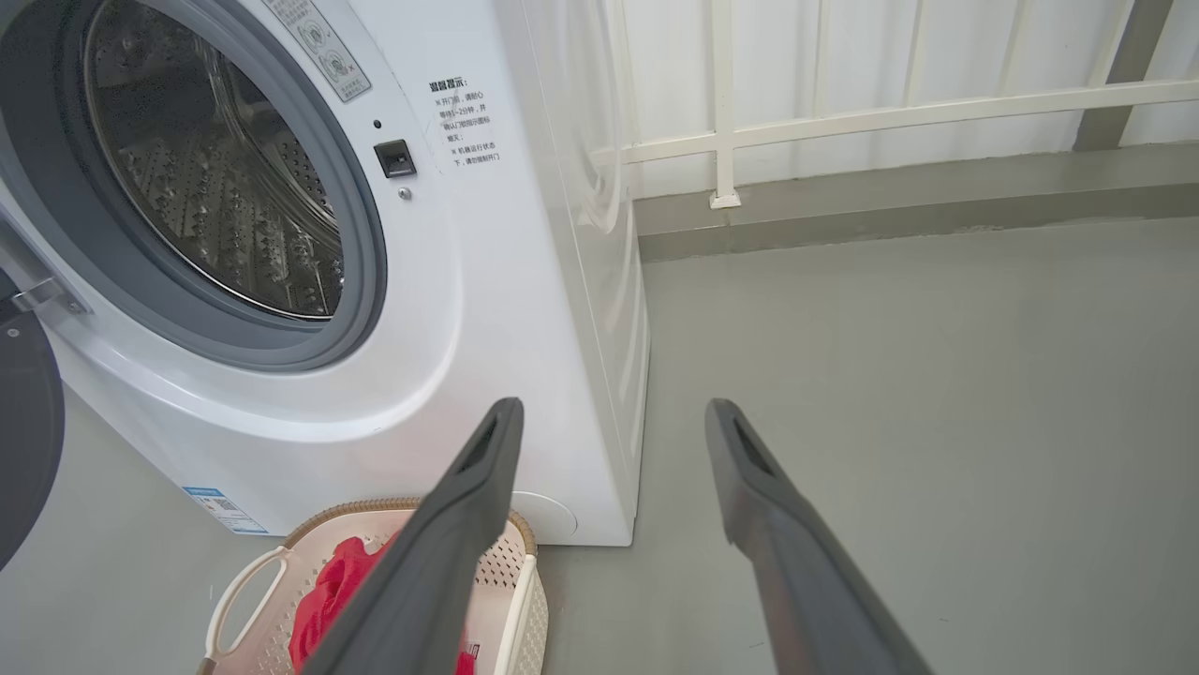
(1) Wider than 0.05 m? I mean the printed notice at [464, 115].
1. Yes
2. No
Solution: 2
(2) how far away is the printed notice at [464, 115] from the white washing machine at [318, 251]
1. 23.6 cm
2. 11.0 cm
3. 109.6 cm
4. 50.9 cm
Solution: 4
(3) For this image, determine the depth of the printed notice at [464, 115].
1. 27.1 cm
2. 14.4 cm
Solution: 1
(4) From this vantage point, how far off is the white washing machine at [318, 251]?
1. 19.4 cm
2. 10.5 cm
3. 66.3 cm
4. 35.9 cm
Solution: 3
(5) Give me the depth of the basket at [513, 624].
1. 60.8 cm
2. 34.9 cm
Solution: 2
